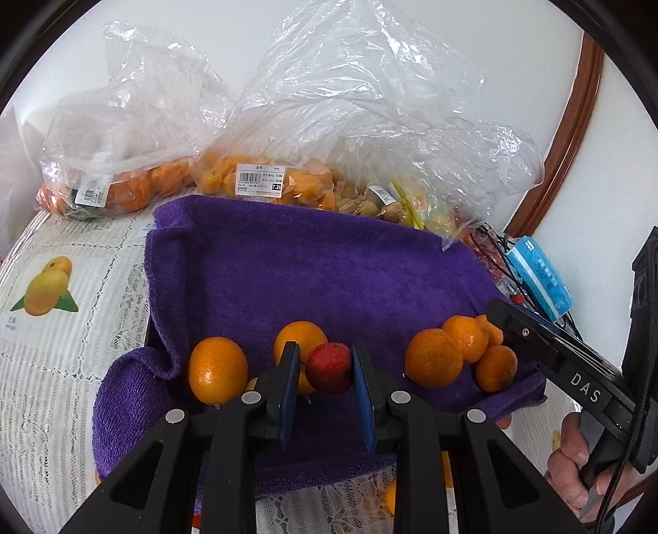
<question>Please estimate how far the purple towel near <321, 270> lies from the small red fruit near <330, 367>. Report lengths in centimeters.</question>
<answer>The distance of the purple towel near <321, 270> from the small red fruit near <330, 367> is about 12.6cm.</answer>
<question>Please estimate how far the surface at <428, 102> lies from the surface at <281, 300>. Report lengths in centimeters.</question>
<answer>The distance of the surface at <428, 102> from the surface at <281, 300> is about 16.7cm.</answer>
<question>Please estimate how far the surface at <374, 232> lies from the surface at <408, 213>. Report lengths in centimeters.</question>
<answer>The distance of the surface at <374, 232> from the surface at <408, 213> is about 9.1cm.</answer>
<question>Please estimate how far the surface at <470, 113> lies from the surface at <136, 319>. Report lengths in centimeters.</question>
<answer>The distance of the surface at <470, 113> from the surface at <136, 319> is about 28.9cm.</answer>
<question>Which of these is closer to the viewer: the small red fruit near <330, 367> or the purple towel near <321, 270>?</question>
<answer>Of the small red fruit near <330, 367> and the purple towel near <321, 270>, nearest the camera position is the small red fruit.</answer>
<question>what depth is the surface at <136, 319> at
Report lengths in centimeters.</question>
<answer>The picture puts the surface at <136, 319> at a depth of 13.5cm.</answer>
